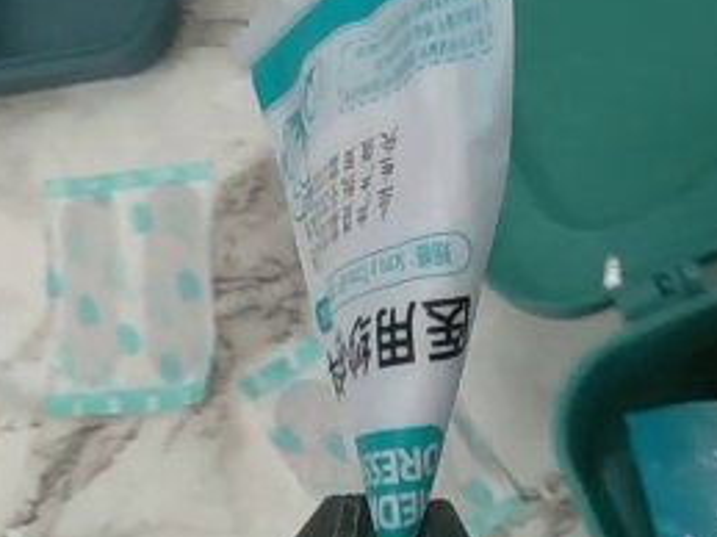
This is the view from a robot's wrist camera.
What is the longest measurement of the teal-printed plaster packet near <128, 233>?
Around 8.8 cm long.

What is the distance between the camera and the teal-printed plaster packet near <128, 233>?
The depth is 39.2 cm.

